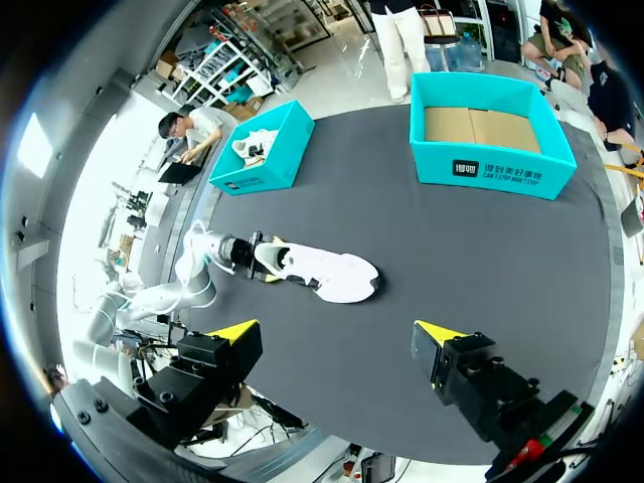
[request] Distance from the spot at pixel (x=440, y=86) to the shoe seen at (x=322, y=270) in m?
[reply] 0.60
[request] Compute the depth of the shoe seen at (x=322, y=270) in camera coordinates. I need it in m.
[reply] 0.47
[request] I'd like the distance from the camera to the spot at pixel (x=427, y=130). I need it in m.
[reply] 0.48
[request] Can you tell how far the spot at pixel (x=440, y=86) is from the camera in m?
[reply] 0.41
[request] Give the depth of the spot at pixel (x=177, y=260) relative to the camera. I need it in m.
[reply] 1.07
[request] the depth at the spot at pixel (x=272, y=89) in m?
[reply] 2.64
